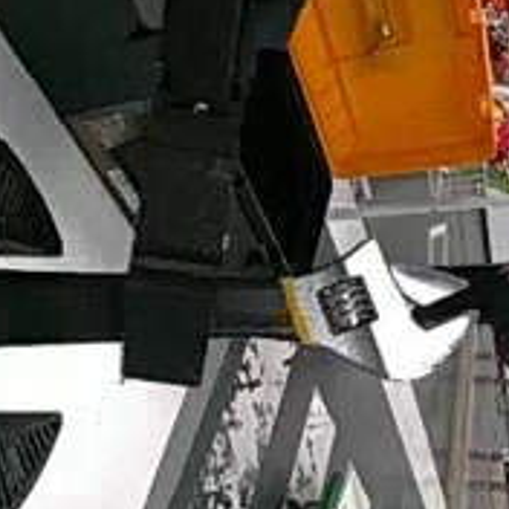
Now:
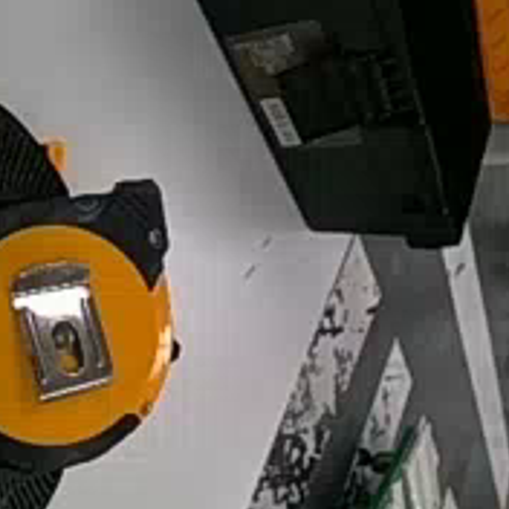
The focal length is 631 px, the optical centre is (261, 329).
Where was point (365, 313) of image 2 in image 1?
[282, 365]
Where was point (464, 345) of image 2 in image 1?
[385, 389]
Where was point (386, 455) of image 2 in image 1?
[314, 504]
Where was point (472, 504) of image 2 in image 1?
out of view
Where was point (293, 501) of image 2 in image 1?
out of view
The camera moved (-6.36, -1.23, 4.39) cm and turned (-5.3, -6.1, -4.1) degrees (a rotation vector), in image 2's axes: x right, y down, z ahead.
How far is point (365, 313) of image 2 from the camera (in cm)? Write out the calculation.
Match in image 1: (282, 365)
Lens distortion: small
Corrected for the turn = (282, 365) rotated by (5.3, 6.1, 4.1) degrees = (349, 310)
Shift in x = 349 - 365 = -16 px
Pixels from centre = 349 - 261 = 88 px
Depth = (focal length * move right - pixels from centre * move ahead) / shift = (631 * (-6.36) - 88 * 4.39) / (-16) = (-4013.16 - 386.32) / (-16) = -4399.48 / (-16) = 275.0 cm
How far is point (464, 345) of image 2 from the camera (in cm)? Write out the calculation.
Match in image 1: (385, 389)
Lens distortion: small
Corrected for the turn = (385, 389) rotated by (5.3, 6.1, 4.1) degrees = (453, 343)
Shift in x = 453 - 464 = -11 px
Pixels from centre = 453 - 261 = 192 px
Depth = (focal length * move right - pixels from centre * move ahead) / shift = (631 * (-6.36) - 192 * 4.39) / (-11) = (-4013.16 - 842.88) / (-11) = -4856.04 / (-11) = 441.5 cm
